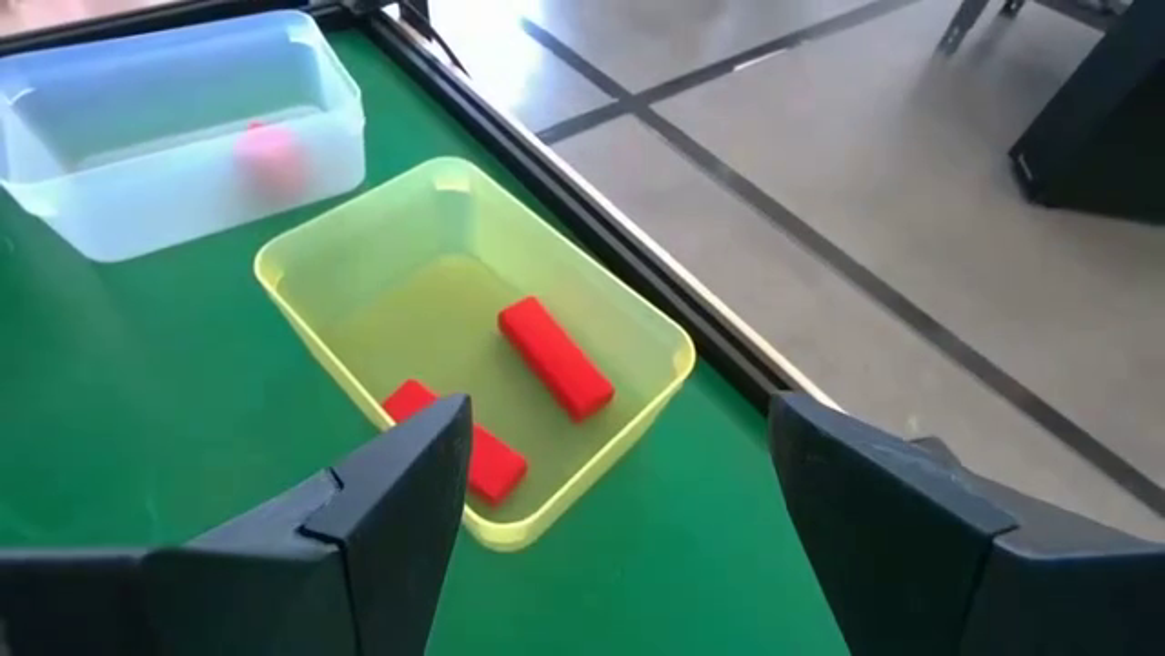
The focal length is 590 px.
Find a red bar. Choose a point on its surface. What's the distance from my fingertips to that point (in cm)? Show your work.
Where the fingertips would meet: pixel (637, 426), depth: about 10.9 cm
Red bar: pixel (556, 358), depth: about 31.4 cm
Forward = object depth - fingertip depth = 31.4 - 10.9 = 20.5 cm
Right of the fingertips: about -2.3 cm
Down from the fingertips: about -0.1 cm
Distance = sqrt(forward^2 + right^2 + down^2) = sqrt(20.5^2 + (-2.3)^2 + (-0.1)^2) = 20.6 cm
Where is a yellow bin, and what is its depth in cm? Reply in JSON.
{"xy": [394, 276], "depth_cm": 34.8}
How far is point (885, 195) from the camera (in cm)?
182.3
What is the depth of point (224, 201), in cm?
35.1
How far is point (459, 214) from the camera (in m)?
0.348
